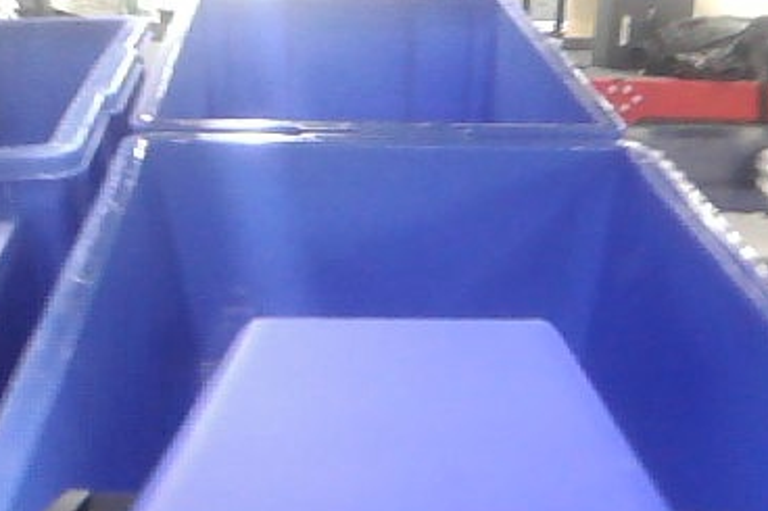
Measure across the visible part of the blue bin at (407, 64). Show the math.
Real size: about 33.1 cm
Endpoints: (162, 61), (569, 66)
Apparent size = sqrt((569 - 162)^2 + (66 - 61)^2) = 407 px
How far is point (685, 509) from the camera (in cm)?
57.2
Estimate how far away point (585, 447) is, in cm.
9.2
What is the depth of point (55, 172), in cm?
57.1
